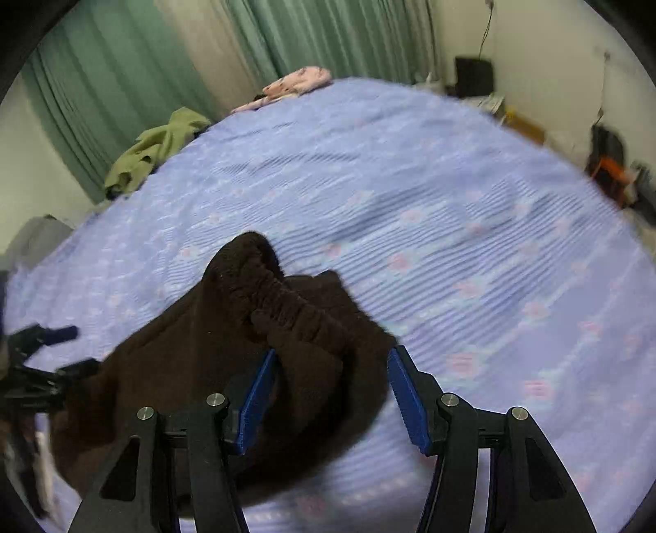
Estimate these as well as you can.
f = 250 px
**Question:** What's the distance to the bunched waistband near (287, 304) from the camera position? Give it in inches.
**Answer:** 5.2

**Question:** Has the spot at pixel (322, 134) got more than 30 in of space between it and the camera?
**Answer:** nope

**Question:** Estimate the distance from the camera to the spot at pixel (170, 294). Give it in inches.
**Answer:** 10.0

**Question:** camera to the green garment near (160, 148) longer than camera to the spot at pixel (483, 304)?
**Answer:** yep

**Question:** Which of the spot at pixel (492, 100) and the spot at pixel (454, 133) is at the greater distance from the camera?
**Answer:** spot at pixel (492, 100)

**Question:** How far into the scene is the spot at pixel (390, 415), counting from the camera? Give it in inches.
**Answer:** 5.6

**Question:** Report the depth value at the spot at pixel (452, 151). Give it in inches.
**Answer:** 12.0

